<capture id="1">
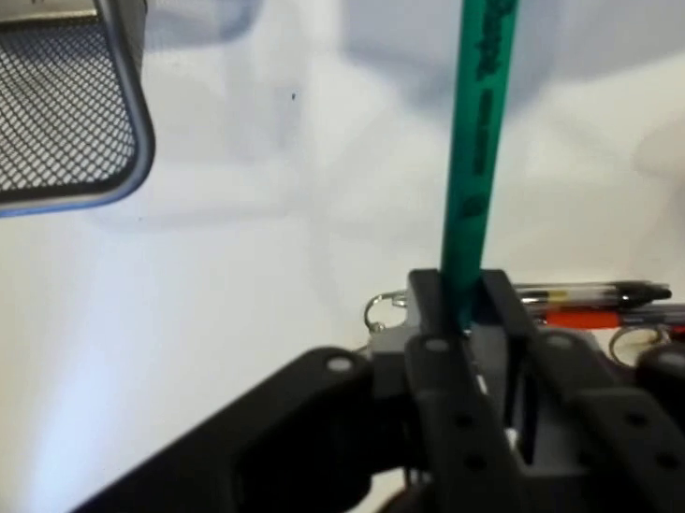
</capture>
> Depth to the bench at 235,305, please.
32.8 centimetres.
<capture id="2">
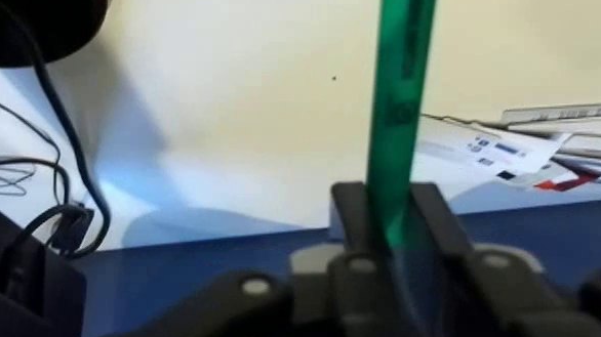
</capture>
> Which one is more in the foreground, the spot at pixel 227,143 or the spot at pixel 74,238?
The spot at pixel 227,143.
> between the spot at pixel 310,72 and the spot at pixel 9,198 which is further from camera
The spot at pixel 9,198.
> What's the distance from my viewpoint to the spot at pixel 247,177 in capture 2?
65.8 centimetres.
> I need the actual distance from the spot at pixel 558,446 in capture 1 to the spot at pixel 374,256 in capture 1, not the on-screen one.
21.0 centimetres.
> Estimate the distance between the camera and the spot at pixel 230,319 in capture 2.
11.0 centimetres.
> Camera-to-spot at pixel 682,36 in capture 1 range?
26.8 centimetres.
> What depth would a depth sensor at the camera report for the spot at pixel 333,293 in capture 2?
12.2 centimetres.
